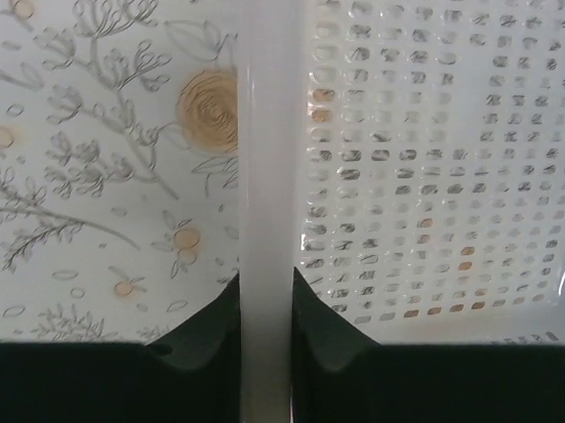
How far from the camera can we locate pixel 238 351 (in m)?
0.086

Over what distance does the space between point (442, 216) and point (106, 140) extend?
17.6 cm

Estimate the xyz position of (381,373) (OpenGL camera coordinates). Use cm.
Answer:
(0.8, -1.3, -3.2)

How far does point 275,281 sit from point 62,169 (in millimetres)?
131

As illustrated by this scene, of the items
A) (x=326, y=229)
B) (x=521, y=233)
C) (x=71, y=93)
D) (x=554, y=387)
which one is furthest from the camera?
(x=521, y=233)

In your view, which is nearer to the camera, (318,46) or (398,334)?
(318,46)

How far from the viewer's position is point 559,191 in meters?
0.232

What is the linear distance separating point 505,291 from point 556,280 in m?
0.036

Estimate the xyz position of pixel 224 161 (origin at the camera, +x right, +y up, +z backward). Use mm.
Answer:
(-29, 25, -201)

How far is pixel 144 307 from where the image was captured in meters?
0.211

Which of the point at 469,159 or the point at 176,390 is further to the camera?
the point at 469,159

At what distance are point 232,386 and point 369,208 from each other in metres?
0.152

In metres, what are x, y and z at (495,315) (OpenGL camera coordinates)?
(0.130, -0.064, -0.246)

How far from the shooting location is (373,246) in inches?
8.59

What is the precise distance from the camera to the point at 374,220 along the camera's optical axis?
215 millimetres

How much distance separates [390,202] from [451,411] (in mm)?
189

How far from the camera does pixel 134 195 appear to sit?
0.195 m

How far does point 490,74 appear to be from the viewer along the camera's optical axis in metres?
0.207

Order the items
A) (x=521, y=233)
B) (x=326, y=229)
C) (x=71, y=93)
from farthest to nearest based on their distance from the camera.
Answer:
(x=521, y=233), (x=326, y=229), (x=71, y=93)

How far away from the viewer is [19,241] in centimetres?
18.8

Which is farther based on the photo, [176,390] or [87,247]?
[87,247]

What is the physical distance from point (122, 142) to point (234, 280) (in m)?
0.102

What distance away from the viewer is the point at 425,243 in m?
0.223
